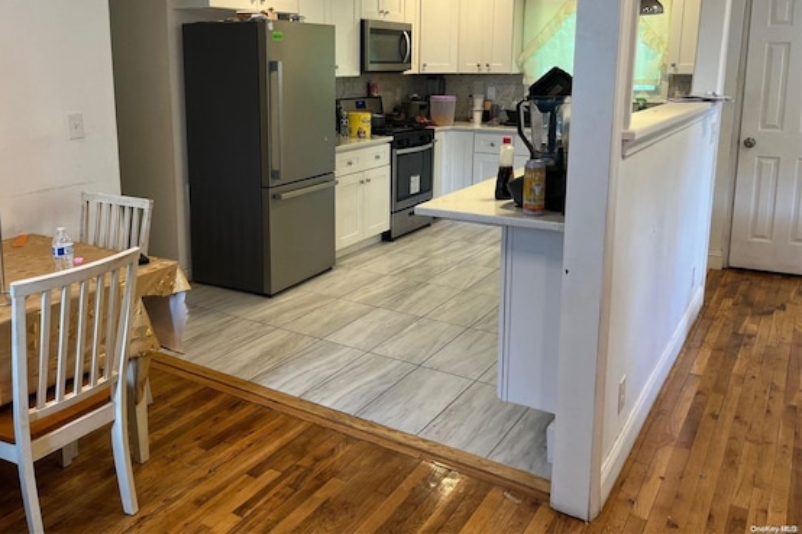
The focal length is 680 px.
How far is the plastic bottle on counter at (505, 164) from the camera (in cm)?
255.5
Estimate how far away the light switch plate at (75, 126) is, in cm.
318.4
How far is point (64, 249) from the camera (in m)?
2.449
